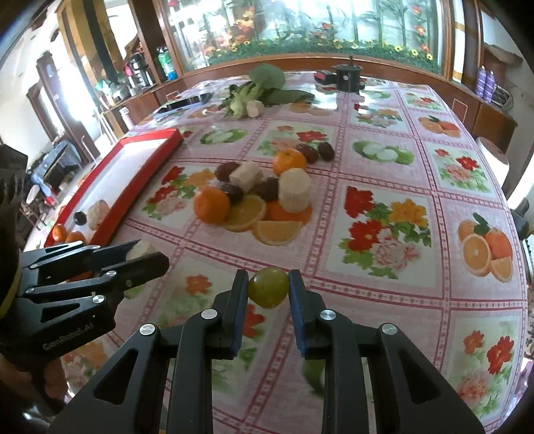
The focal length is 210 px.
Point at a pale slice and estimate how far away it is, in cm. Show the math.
Position in the image: (269, 232)
Edges: (252, 233), (297, 233)
Size in pixels = 297 − 252 = 45 px
Real size ≈ 4.0 cm
Depth = focal length × real size ÷ size in pixels = 210 × 4.0 ÷ 45 = 18.7 cm
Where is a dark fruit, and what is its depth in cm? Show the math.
Position in the image: (223, 172)
Edges: (218, 180), (232, 161)
Size in pixels = √((232 − 218)² + (180 − 161)²) = 24 px
Real size ≈ 2.6 cm
Depth = focal length × real size ÷ size in pixels = 210 × 2.6 ÷ 24 = 22.8 cm
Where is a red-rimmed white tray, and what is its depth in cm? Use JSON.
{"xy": [132, 162], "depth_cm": 32.5}
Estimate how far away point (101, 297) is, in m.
0.07
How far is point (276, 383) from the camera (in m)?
0.11
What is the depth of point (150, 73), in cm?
117.4
